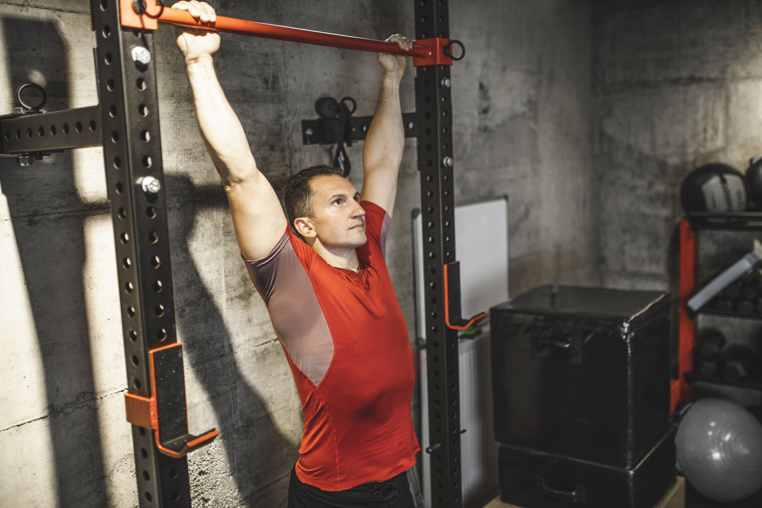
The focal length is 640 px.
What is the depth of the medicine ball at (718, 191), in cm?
377.7
